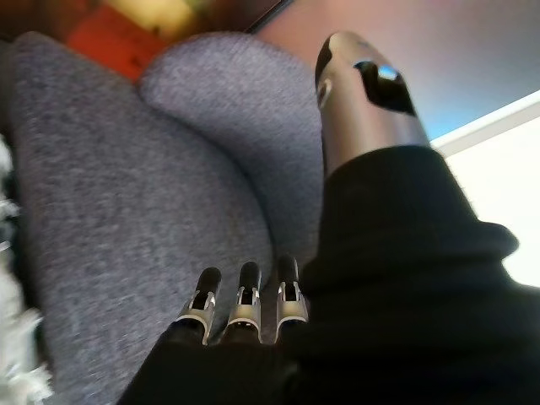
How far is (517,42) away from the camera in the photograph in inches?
28.10

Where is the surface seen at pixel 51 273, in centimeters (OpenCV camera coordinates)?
(-24.3, 7.4, 29.2)

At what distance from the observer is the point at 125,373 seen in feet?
0.980

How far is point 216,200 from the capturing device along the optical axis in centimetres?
57.6

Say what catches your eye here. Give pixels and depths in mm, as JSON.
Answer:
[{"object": "seat", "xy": [109, 202], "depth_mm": 362}]

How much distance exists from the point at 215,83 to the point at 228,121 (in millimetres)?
107

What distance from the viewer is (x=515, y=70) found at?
72.1 cm

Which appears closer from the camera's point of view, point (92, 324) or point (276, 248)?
point (92, 324)

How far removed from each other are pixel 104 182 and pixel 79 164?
3.6 centimetres

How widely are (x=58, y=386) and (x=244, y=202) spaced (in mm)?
492

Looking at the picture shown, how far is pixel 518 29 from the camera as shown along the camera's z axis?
2.332 feet

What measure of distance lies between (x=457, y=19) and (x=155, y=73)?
2.900 ft

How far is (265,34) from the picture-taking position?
103.3 centimetres

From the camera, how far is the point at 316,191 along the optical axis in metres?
0.735

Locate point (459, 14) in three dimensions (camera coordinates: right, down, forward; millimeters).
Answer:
(570, -579, 769)

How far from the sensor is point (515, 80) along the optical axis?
0.722 metres

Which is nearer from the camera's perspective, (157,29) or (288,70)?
(288,70)

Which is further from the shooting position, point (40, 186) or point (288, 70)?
point (288, 70)
